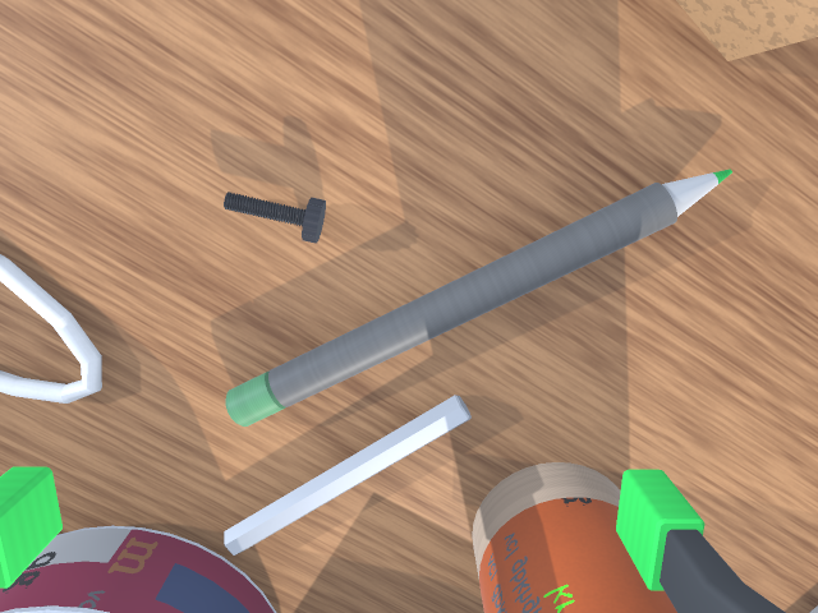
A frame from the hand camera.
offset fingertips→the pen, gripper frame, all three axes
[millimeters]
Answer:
It's 26 millimeters right, 31 millimeters up and 28 millimeters forward.
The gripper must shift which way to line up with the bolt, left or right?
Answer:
Left.
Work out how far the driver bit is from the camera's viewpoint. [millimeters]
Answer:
Close to 135 millimeters.
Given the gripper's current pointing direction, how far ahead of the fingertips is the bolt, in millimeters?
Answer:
31 millimeters or so.
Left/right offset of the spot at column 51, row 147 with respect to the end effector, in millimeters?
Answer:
Maybe 65 millimeters left.
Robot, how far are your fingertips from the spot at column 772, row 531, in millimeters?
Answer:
That's about 123 millimeters.
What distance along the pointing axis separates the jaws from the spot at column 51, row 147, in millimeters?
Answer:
Estimated 37 millimeters.
